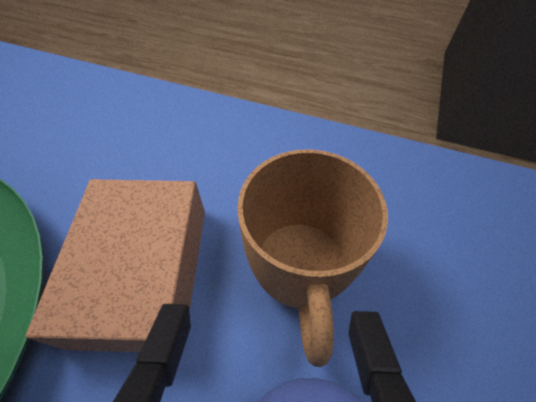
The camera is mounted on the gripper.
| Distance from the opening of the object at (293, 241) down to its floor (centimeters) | 7 |
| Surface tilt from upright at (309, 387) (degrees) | 28 |
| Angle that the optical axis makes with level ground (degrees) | 57 |
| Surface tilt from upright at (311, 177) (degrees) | 2 |
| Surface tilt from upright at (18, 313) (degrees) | 66 |
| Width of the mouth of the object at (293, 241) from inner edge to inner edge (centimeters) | 7 |
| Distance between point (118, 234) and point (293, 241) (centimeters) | 11 |
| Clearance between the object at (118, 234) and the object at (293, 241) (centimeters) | 3 |
